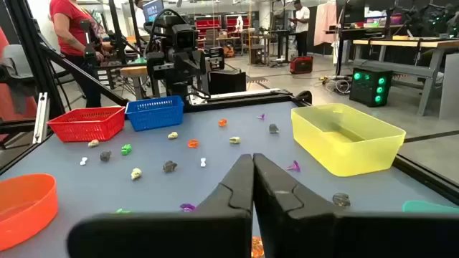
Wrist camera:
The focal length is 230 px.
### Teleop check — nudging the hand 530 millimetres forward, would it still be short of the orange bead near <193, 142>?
No

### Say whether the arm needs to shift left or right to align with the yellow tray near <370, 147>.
In this image, the yellow tray sits on the gripper's right.

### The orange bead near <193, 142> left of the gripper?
Yes

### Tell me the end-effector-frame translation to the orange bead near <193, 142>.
The fingertips will meet the orange bead near <193, 142> after a gripper-frame move of 86 millimetres left, 153 millimetres down and 370 millimetres forward.

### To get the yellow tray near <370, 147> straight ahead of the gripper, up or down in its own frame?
In the gripper frame, the vertical direction toward the yellow tray near <370, 147> is down.

